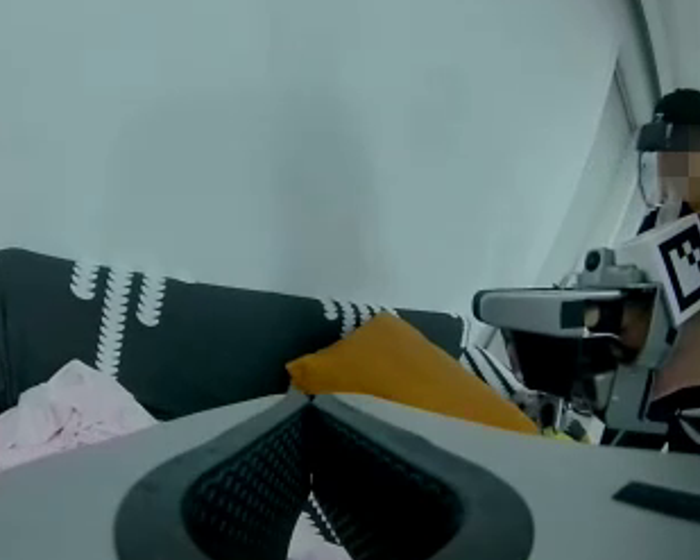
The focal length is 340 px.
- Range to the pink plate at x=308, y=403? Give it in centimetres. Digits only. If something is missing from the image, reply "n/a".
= n/a
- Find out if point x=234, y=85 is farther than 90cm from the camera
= Nope
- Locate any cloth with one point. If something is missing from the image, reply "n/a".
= x=66, y=413
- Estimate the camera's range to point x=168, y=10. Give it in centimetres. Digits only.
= 42.2
